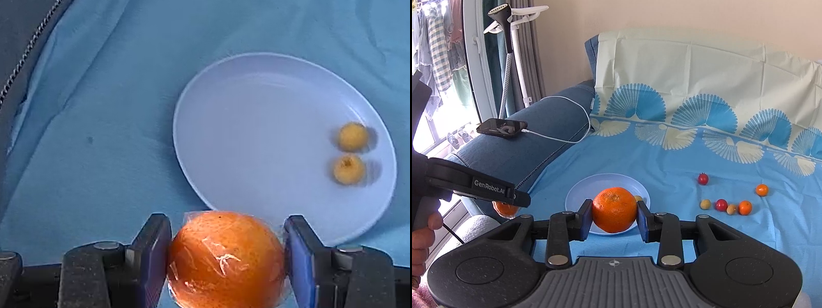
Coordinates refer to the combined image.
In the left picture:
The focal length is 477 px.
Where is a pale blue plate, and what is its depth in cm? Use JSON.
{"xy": [243, 124], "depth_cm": 41.4}
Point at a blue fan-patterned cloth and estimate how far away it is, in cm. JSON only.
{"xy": [307, 16], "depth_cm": 52.9}
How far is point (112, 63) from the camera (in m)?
0.437
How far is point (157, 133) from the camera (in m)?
0.395
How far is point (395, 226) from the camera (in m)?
0.376
